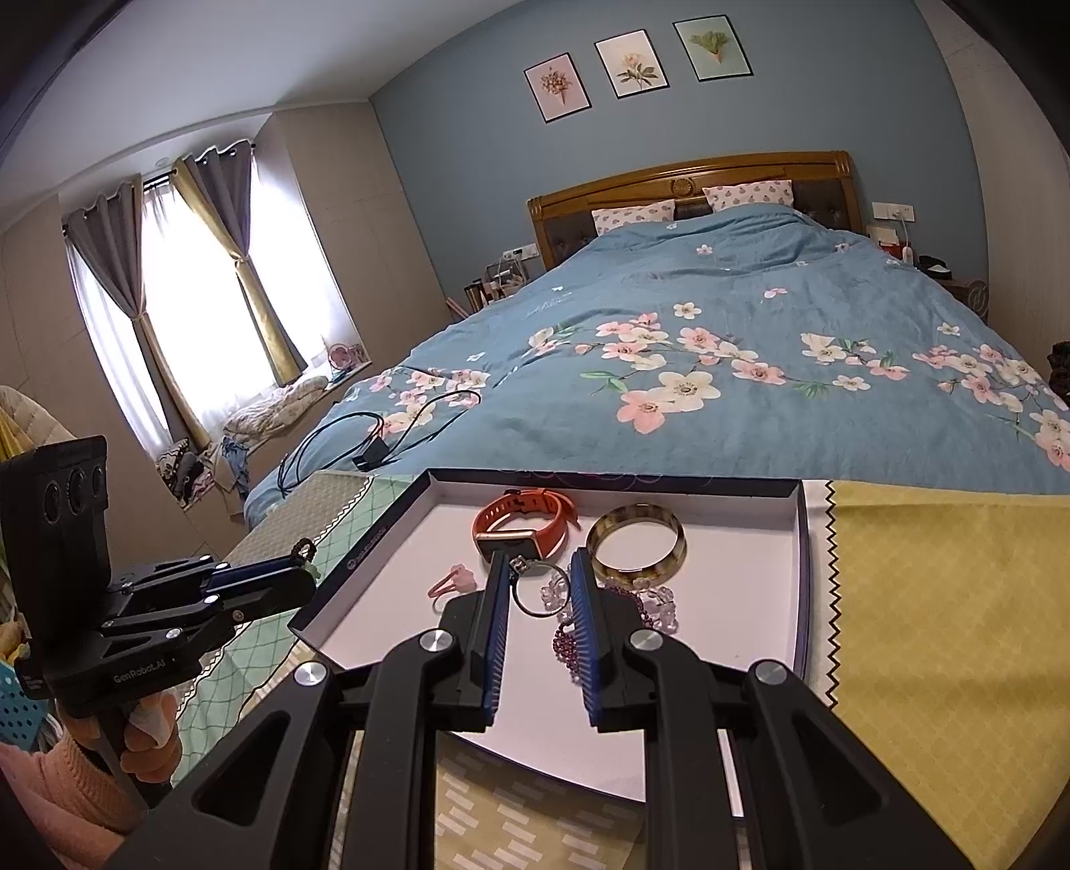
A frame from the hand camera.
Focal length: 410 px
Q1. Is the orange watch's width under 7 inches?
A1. yes

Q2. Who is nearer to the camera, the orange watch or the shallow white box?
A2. the shallow white box

